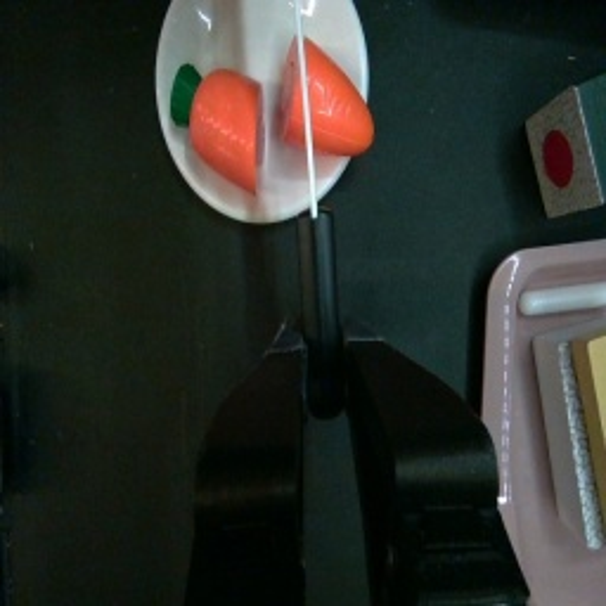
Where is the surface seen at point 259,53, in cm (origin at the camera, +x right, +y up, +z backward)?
(-2.2, 9.6, -18.8)

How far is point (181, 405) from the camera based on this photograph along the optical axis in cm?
19.7

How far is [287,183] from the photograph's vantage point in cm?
18.9

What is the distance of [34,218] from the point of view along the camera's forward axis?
19.7cm

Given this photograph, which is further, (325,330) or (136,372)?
(136,372)

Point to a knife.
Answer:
(325,285)

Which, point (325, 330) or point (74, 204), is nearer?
point (325, 330)

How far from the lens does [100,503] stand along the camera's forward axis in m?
0.20

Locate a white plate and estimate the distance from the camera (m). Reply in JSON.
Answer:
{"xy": [226, 36], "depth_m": 0.188}

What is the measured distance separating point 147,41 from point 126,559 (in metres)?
0.21

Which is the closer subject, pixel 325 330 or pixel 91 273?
pixel 325 330

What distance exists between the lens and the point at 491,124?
0.19m

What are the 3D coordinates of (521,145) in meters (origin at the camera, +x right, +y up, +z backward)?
(0.116, 0.063, -0.194)

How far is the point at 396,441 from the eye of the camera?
0.08m

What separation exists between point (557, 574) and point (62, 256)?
0.29 m

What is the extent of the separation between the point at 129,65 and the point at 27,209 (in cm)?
7.9

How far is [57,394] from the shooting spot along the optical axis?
19.9cm

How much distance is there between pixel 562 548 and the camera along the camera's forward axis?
0.19 m

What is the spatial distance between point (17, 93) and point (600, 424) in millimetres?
310
